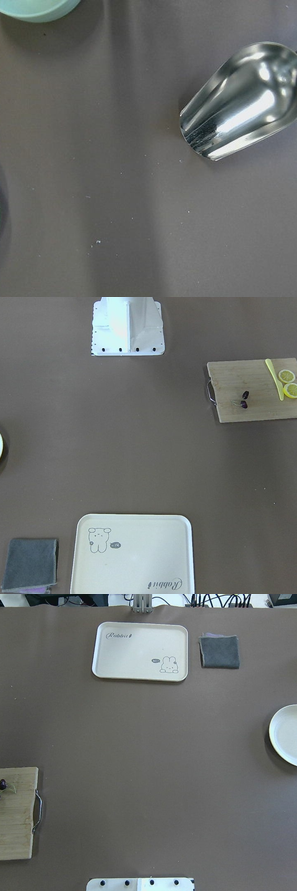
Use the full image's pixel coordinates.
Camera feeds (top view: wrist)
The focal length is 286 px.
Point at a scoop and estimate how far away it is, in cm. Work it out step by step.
Pixel: (246, 109)
Opposite edges: (254, 44), (296, 117)
Size in the image = √((296 − 254)² + (117 − 44)²) = 84 px
True size ≈ 9.1 cm
Distance = focal length × true size ÷ size in the image = 286 × 9.1 ÷ 84 = 31.0 cm
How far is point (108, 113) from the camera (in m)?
0.36
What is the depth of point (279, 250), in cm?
34.5
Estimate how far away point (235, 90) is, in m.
0.32
